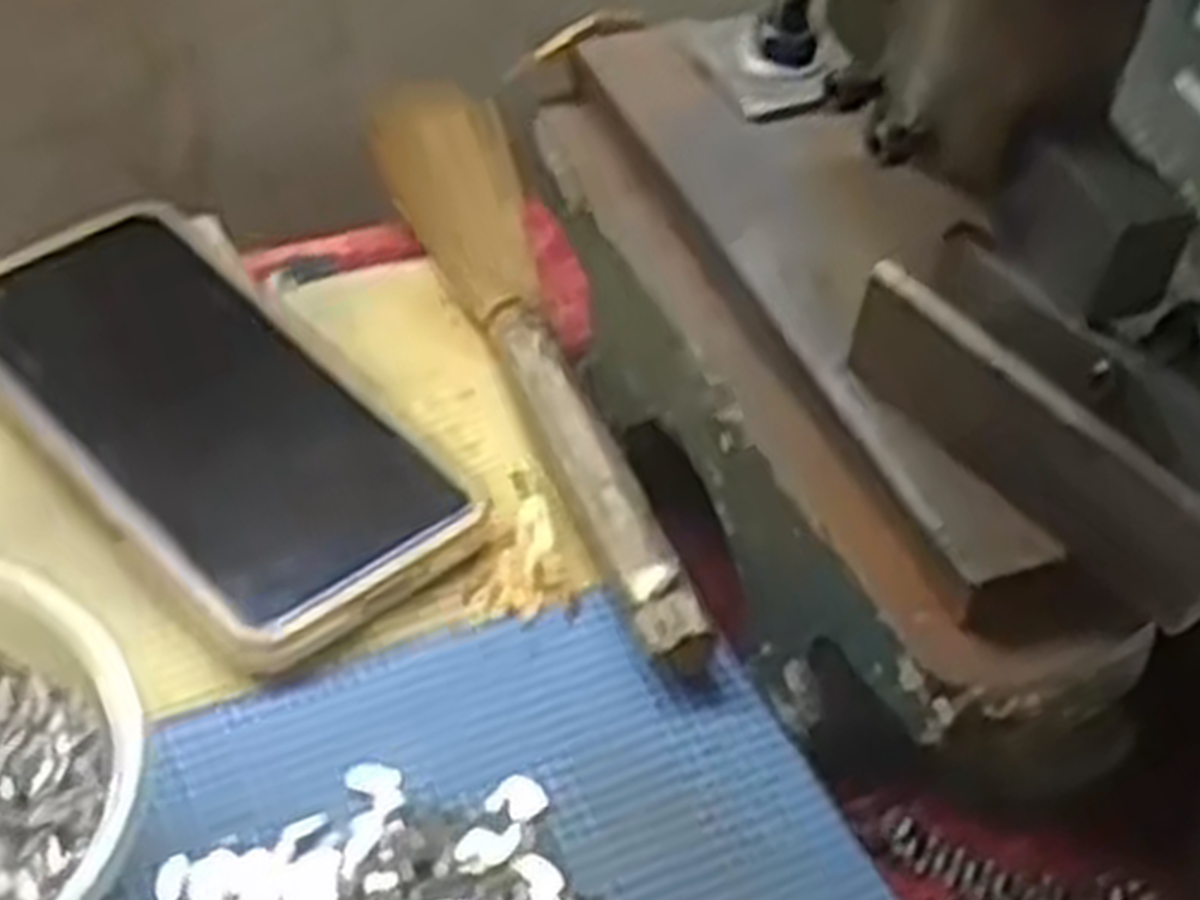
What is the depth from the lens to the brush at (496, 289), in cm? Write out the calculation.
Opposite edges: (421, 82), (684, 676)
True size parallel to the image plane ~ 17.4 cm
Size in pixels = sqrt((684 - 421)**2 + (676 - 82)**2) = 650 px
Focal length ~ 1780 px
Depth = focal length * true size / size in pixels = 1780 * 17.4 / 650 = 47.6 cm
